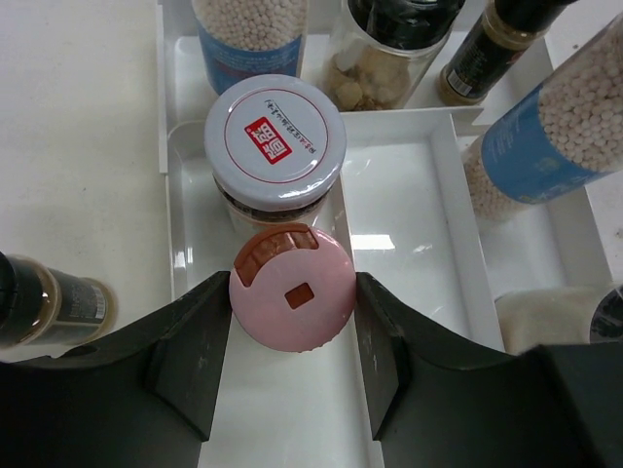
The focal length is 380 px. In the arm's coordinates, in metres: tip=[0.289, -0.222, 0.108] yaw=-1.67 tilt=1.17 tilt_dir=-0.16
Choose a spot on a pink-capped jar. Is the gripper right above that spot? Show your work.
Pink-capped jar: pixel (293, 278)
Spot straight below the gripper: (292, 281)
Offset right in the image ≈ -0.002 m
Offset up in the image ≈ -0.002 m
Image right, in the arm's axes = (cos(yaw), sin(yaw)) = (cos(-1.67), sin(-1.67)) = (-0.099, -0.995)
Image up, in the arm's axes = (-sin(yaw), cos(yaw)) = (0.995, -0.099)
Move = offset right × image right + offset up × image up = -0.002 × (-0.099, -0.995) + (-0.002) × (0.995, -0.099) = (-0.002, 0.002) m
Target = tip + move = (0.289, -0.222) + (-0.002, 0.002) = (0.287, -0.220) m
Length of the move = √((-0.002)² + 0.002²) = 0.003 m
Lined up (within 0.02 m)? 0.003 < 0.02, so yes
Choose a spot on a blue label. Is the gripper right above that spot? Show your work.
Blue label: pixel (230, 65)
Spot straight below the gripper: (292, 281)
Offset right in the image ≈ -0.031 m
Offset up in the image ≈ 0.114 m
Image right, in the arm's axes = (cos(yaw), sin(yaw)) = (cos(-1.67), sin(-1.67)) = (-0.099, -0.995)
Image up, in the arm's axes = (-sin(yaw), cos(yaw)) = (0.995, -0.099)
Move = offset right × image right + offset up × image up = -0.031 × (-0.099, -0.995) + 0.114 × (0.995, -0.099) = (0.116, 0.020) m
Target = tip + move = (0.289, -0.222) + (0.116, 0.020) = (0.405, -0.202) m
Length of the move = √(0.116² + 0.020²) = 0.118 m
Lined up (within 0.02 m)? 0.118 ≥ 0.02, so no
